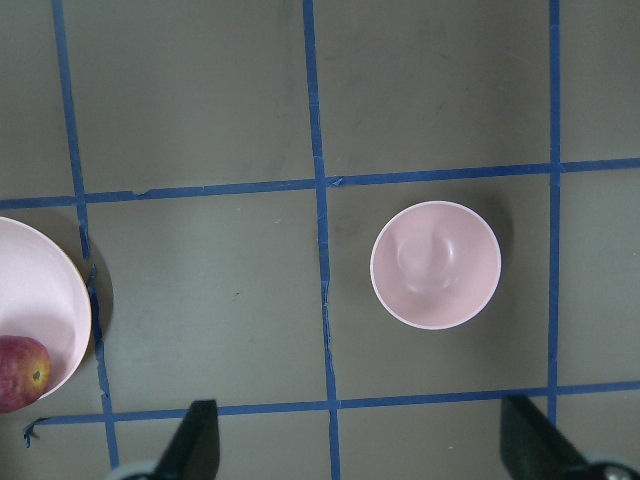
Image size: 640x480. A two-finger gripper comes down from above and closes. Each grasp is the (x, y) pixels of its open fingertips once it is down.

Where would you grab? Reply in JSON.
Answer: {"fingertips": [[441, 259], [507, 250]]}

